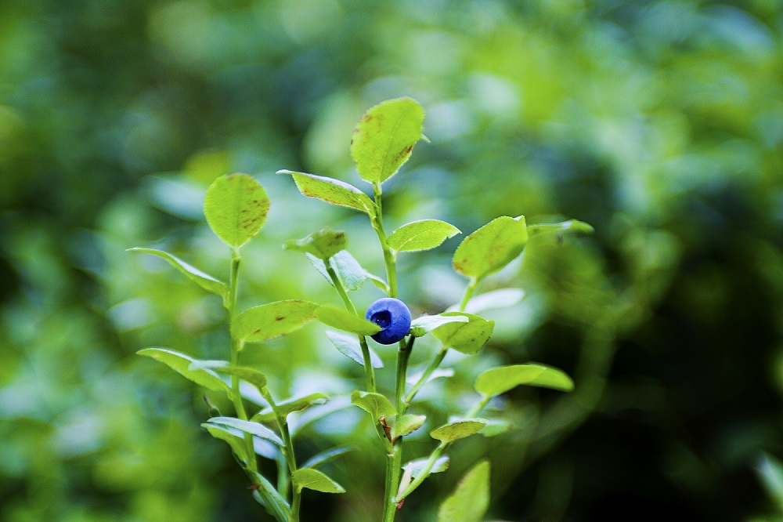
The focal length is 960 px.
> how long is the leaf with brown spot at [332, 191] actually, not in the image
0.7 in.
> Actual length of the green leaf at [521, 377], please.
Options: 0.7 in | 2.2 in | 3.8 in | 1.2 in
0.7 in
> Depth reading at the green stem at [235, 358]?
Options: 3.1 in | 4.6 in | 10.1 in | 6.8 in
6.8 in
